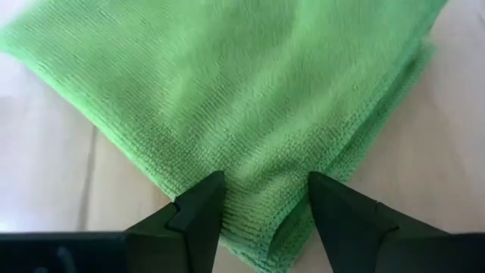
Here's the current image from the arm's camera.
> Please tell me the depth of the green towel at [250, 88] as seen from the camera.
I'd estimate 4.7 in.
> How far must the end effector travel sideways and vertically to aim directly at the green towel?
Approximately 0.3 in to the left and 1.5 in up.
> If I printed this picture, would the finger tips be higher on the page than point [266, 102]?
No.
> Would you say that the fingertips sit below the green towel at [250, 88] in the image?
Yes.
